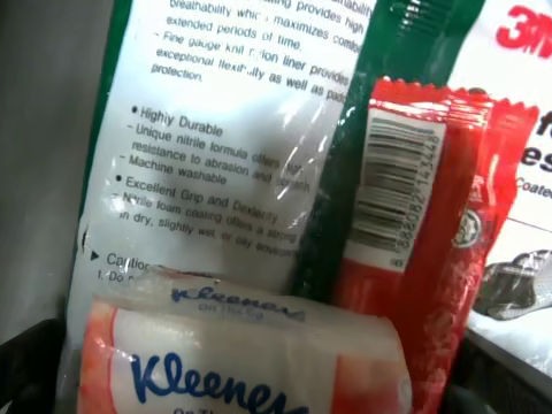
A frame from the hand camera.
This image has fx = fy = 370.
Is the tissue pack @ column 248, row 357 more distant from the camera than 5 inches? (yes/no) Answer: no
Guess how far the surface at column 375, row 270 is from the lens. I need it in inches. Roughly is fine. Say it as you would aloud. Answer: three inches
Find the distance between the red packet @ column 414, row 196 and the camera. I need it in inches. Roughly is fine. Say it as you would aloud. Answer: three inches
Is the surface at column 531, row 283 farther from the camera than the surface at column 171, row 315? (yes/no) Answer: yes
